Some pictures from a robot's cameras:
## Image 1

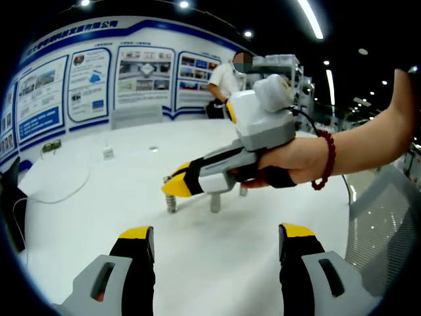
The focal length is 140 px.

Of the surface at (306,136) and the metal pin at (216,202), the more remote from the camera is the surface at (306,136).
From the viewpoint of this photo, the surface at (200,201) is 0.242 m away.
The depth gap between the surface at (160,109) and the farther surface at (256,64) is 1.070 m.
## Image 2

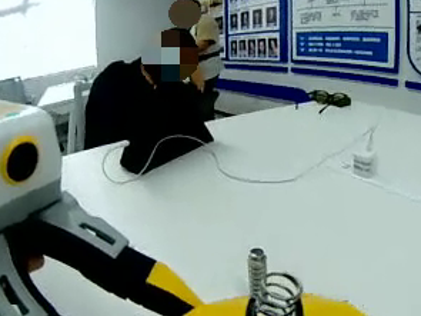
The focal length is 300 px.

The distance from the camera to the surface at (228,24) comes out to 3.611 m.
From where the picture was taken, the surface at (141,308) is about 0.255 m away.
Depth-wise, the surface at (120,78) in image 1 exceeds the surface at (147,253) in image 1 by 1.335 m.
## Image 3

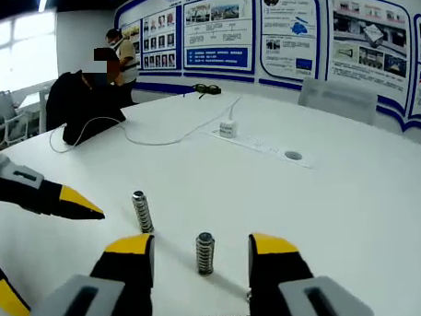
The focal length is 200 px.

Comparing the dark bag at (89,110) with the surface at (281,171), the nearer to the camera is the surface at (281,171).
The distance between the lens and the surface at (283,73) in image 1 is 2.116 m.
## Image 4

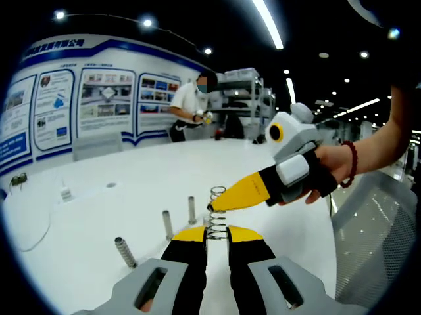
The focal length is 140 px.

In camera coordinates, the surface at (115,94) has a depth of 1.528 m.
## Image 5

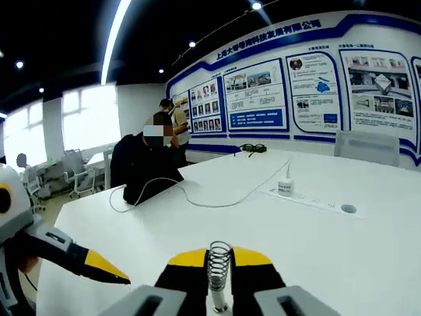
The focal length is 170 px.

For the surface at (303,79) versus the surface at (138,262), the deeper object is the surface at (303,79).
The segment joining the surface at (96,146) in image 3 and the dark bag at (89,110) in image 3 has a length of 0.136 m.
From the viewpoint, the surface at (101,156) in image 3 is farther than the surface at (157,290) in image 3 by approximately 0.229 m.
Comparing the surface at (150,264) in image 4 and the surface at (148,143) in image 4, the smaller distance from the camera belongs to the surface at (150,264) in image 4.
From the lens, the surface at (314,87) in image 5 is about 1.594 m away.
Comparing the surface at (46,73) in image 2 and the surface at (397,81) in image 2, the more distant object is the surface at (46,73) in image 2.
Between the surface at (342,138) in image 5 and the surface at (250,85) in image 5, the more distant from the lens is the surface at (250,85) in image 5.
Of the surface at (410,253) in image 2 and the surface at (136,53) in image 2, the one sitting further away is the surface at (136,53) in image 2.
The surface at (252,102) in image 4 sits 2.062 m from the camera.
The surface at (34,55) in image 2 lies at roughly 3.741 m from the camera.
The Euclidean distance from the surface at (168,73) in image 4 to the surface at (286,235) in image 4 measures 2.896 m.
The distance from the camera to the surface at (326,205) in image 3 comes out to 0.256 m.
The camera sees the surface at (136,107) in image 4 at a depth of 1.902 m.
